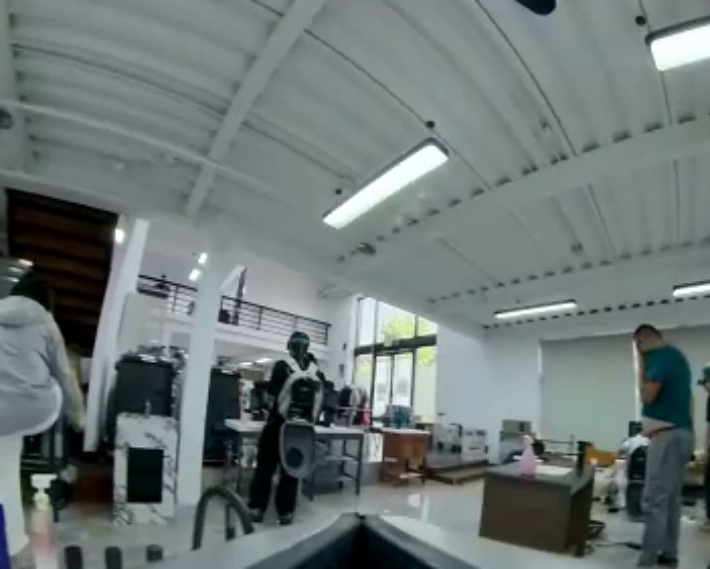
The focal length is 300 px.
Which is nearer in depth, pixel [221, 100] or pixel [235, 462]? pixel [221, 100]
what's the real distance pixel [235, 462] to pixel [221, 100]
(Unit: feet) 10.6
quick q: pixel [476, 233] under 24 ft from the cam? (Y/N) Y
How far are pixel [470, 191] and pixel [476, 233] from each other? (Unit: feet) 2.4
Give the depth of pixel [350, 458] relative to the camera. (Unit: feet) 10.9
